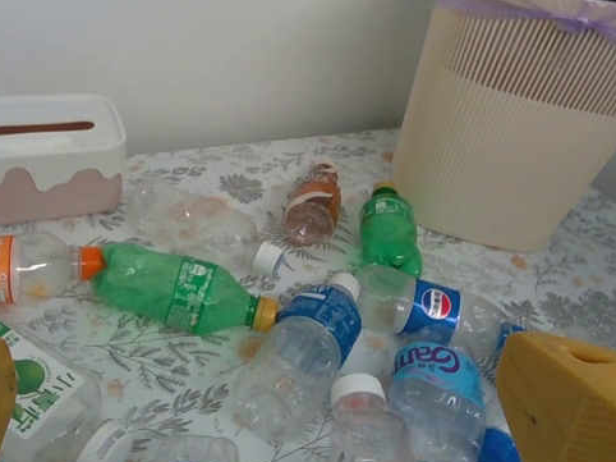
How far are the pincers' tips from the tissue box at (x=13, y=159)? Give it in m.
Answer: 0.447 m
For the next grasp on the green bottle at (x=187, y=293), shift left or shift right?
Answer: Left
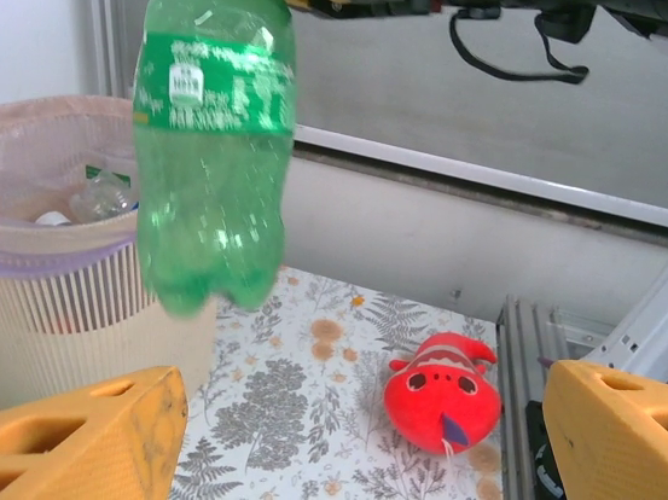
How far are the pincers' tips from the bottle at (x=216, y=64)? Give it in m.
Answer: 0.113 m
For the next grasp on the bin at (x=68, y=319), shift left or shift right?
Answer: Left
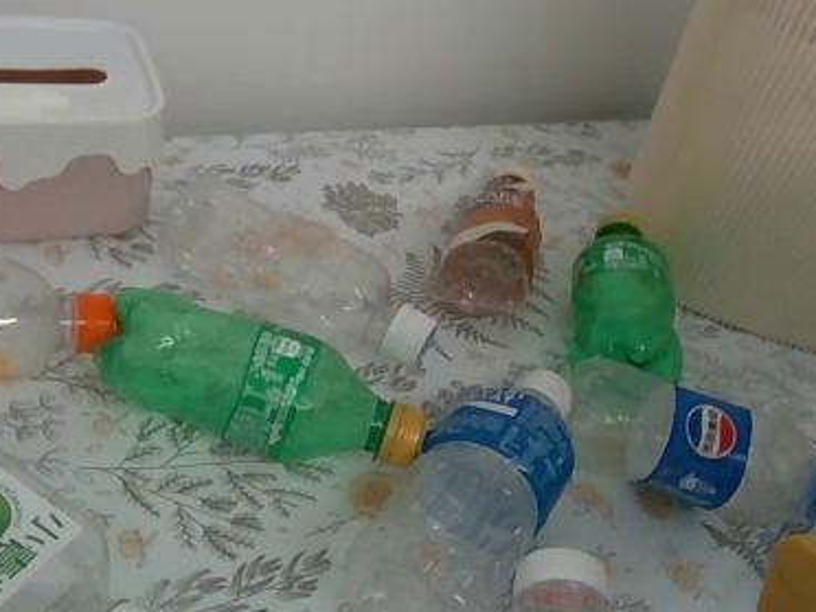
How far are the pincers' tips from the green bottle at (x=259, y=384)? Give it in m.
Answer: 0.308 m
